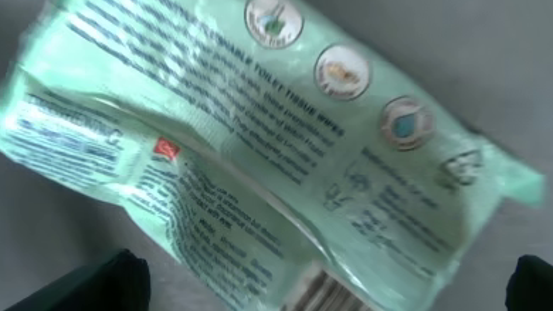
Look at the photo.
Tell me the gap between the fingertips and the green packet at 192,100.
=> The green packet at 192,100 is 47 millimeters away.
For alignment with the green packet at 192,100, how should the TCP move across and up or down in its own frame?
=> It's 29 millimeters left and 29 millimeters up in the gripper's frame.
